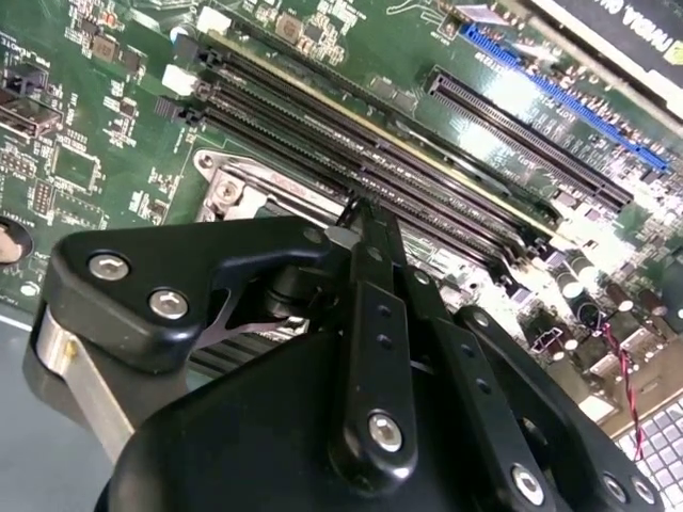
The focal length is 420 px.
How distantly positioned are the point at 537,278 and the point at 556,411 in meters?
0.082

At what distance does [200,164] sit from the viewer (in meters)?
0.164

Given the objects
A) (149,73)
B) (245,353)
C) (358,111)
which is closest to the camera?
(358,111)

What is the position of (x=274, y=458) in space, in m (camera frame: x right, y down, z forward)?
(-0.009, 0.030, 0.061)

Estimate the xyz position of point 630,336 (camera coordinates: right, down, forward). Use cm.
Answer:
(12.9, 3.7, 18.6)

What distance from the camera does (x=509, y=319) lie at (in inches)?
7.95

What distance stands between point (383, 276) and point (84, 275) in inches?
2.69

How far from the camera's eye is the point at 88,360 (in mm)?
71

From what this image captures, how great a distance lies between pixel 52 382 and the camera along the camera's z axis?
0.081 m

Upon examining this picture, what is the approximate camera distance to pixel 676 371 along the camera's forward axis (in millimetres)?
178

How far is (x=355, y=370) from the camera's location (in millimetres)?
74

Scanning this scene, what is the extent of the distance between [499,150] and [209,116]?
10.8 centimetres

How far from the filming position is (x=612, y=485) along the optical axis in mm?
79

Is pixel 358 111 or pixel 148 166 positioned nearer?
pixel 358 111

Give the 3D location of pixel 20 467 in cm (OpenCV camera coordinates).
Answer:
(-12.5, 8.4, 16.3)

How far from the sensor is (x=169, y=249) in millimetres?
86

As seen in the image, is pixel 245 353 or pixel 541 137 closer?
pixel 541 137

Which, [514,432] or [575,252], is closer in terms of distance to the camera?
[514,432]

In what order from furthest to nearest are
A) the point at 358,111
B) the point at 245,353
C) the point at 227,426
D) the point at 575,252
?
the point at 245,353 → the point at 575,252 → the point at 358,111 → the point at 227,426

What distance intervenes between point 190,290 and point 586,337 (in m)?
0.198

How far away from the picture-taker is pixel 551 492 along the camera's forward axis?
0.067m

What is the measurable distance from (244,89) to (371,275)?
86mm

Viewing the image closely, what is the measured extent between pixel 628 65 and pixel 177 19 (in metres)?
0.131
